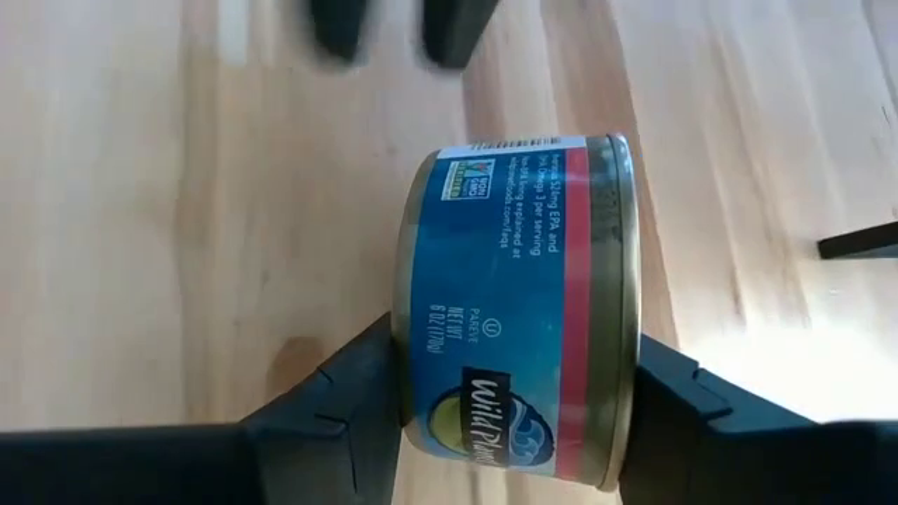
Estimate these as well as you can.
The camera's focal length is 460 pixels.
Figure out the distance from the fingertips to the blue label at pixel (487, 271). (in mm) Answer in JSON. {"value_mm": 32}
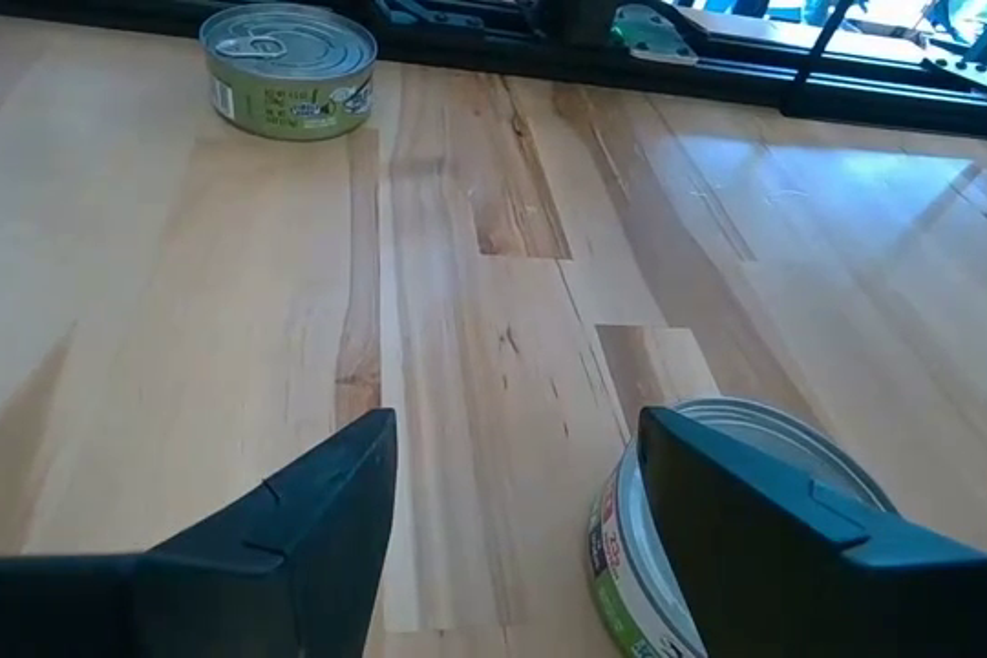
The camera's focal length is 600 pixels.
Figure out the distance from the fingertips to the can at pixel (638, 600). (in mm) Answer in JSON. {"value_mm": 70}
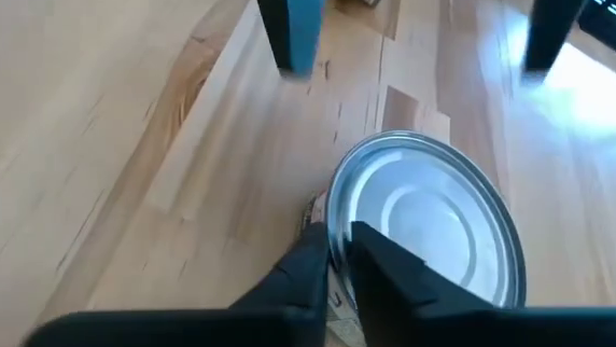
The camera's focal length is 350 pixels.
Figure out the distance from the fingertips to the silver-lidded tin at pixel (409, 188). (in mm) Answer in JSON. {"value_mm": 32}
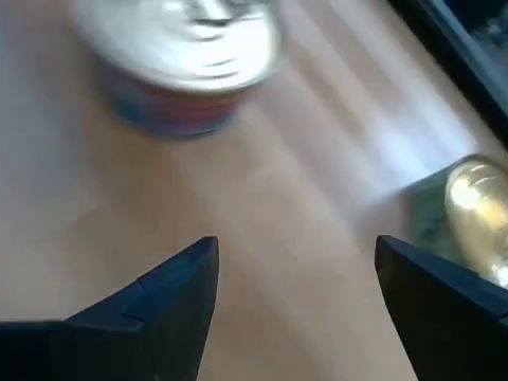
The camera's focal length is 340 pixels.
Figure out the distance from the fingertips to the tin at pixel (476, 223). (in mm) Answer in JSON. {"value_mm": 131}
